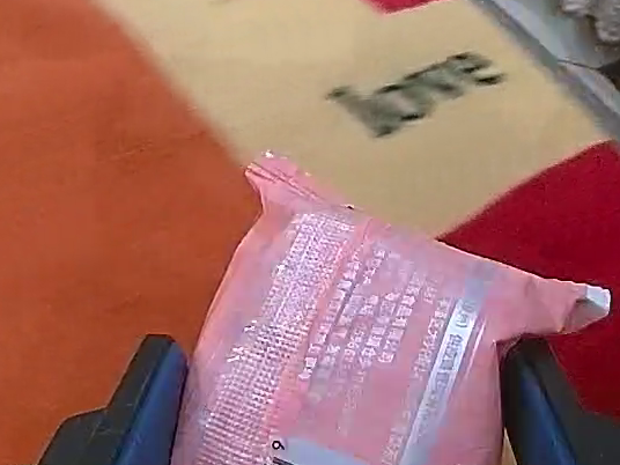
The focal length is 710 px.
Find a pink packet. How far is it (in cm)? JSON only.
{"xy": [338, 442], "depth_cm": 9.9}
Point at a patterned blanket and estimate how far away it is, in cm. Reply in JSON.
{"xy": [54, 4], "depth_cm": 25.4}
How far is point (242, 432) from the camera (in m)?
0.10
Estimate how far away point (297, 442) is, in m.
0.10
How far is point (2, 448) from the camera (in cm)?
15.8
